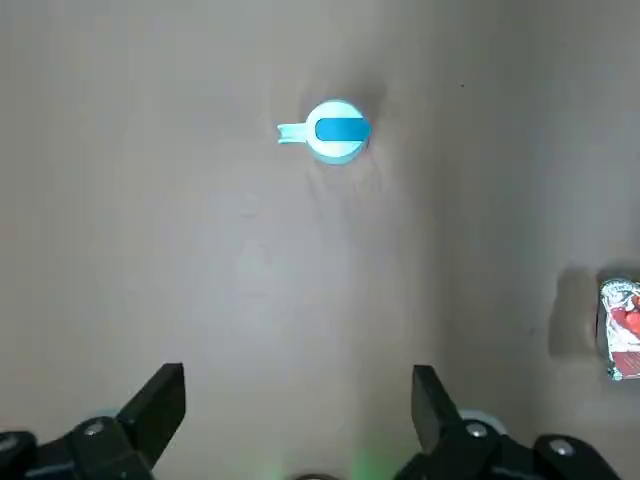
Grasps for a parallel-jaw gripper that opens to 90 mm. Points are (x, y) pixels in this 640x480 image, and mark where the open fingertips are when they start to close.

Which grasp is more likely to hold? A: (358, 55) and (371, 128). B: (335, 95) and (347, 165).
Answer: B

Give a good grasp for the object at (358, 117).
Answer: [[297, 136], [378, 128]]

